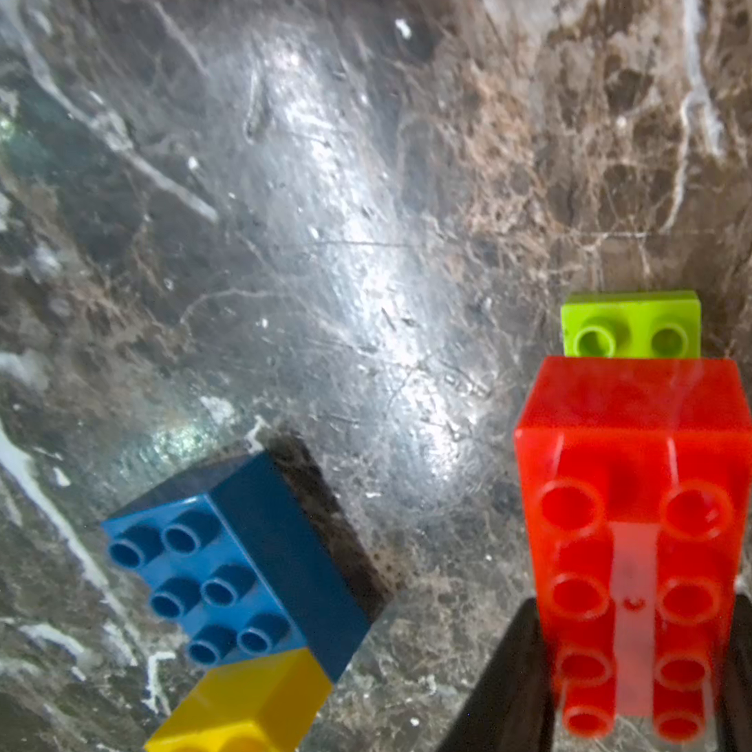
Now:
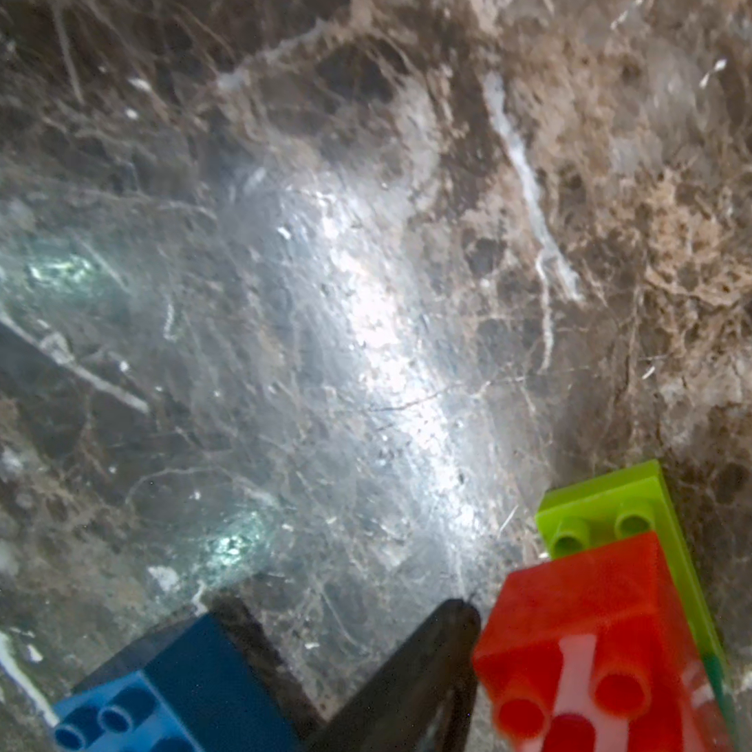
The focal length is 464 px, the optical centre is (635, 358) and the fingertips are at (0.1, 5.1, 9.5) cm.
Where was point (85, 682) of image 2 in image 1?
[125, 509]
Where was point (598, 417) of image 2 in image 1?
[712, 287]
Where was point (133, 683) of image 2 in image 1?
[197, 506]
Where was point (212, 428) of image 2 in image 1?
[290, 248]
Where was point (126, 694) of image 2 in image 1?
[190, 515]
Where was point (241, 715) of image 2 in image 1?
[297, 554]
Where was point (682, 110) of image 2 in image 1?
out of view
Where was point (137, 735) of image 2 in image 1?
[198, 558]
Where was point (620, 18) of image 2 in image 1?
out of view
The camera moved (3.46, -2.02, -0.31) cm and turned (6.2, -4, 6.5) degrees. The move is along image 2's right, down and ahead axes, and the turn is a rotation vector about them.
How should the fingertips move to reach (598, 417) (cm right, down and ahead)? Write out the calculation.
Same point in image 1: (712, 287)
Lens distortion: small
Corrected for the turn = (712, 287) rotated by (-6.2, 4, -6.5) degrees = (739, 327)
Parallax in x = 739 − 598 = 141 px
Pixels from centre = 739 − 635 = 104 px
Depth = (focal length × move right − pixels from centre × move ahead) / parallax = (464 × 3.46 − 104 × (-0.31)) / 141 = (1605.44 − (-32.24)) / 141 = 1637.68 / 141 = 11.6 cm
Right of the camera = (x − centre x) × depth / focal length = (598 − 635) × 11.6 / 464 = -0.9 cm
Down from the camera = (y − centre y) × depth / focal length = (417 − 358) × 11.6 / 464 = 1.5 cm
Offset = (right, down, depth) − fingertips = (-0.9, 1.5, 11.6) − (0.1, 5.1, 9.5) = (-1.0, -3.6, 2.1) cm
Would the fingertips close on that exact spot? no
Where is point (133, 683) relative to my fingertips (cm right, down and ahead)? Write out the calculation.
Same point in image 1: (197, 506)
Lens distortion: small
Corrected for the turn = (197, 506) rotated by (-6.2, 4, -6.5) degrees = (258, 600)
Parallax in x = 258 − 133 = 125 px
Pixels from centre = 258 − 635 = -377 px
Depth = (focal length × move right − pixels from centre × move ahead) / parallax = (464 × 3.46 − (-377) × (-0.31)) / 125 = (1605.44 − 116.87) / 125 = 1488.57 / 125 = 11.9 cm
Right of the camera ≈ -12.9 cm
Down from the camera ≈ 7.8 cm
Offset = (right, down, depth) − fingertips = (-12.9, 7.8, 11.9) − (0.1, 5.1, 9.5) = (-13.0, 2.7, 2.4) cm
Would the fingertips close on that exact spot? no
